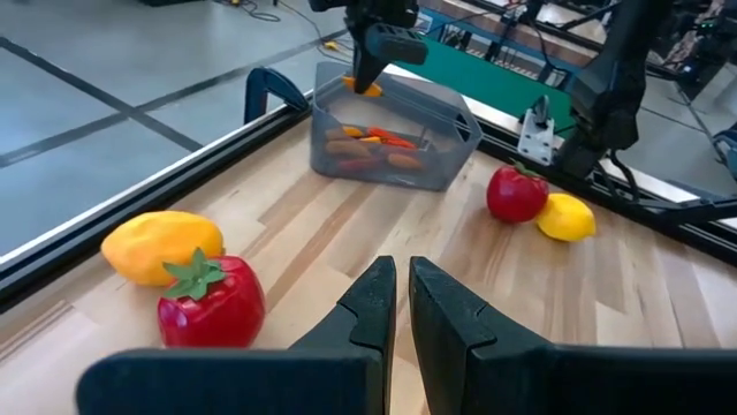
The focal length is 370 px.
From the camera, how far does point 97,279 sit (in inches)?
10.83

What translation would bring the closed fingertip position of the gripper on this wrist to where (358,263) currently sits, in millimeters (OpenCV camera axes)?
(-21, 30, 239)

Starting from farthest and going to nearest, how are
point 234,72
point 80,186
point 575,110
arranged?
point 234,72
point 80,186
point 575,110

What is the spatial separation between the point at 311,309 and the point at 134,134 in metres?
1.822

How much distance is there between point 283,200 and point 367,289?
1.052 feet

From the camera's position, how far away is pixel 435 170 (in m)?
0.436

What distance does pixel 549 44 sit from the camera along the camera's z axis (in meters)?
1.313

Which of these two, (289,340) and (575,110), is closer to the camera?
(289,340)

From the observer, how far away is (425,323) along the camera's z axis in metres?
0.082

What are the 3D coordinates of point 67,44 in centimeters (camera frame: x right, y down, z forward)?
(-178.2, -97.5, 216.9)

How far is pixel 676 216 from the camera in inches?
19.80

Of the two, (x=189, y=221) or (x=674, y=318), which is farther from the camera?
(x=674, y=318)

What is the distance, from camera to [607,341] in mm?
351

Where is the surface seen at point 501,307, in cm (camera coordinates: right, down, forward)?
(12.3, 9.1, 35.1)

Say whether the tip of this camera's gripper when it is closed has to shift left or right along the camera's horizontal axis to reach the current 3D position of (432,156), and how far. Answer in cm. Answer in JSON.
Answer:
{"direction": "right", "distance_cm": 5.9}

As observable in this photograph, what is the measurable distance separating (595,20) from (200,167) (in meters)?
2.016

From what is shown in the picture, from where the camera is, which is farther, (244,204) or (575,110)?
(575,110)

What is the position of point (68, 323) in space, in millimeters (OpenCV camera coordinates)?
(-203, 76, 248)

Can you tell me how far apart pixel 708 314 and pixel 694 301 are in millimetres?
17

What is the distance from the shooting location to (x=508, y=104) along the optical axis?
1428 mm

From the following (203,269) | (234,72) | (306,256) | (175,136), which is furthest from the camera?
(234,72)

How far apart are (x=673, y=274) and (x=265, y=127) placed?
528 mm

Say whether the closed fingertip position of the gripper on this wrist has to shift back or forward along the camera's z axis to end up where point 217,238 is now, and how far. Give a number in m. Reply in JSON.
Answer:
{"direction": "forward", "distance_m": 0.168}

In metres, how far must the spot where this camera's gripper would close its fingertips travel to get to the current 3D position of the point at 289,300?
0.215

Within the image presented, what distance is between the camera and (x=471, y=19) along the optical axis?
1391mm

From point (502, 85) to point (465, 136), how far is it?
3.549 ft

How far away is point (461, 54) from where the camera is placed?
141.3 centimetres
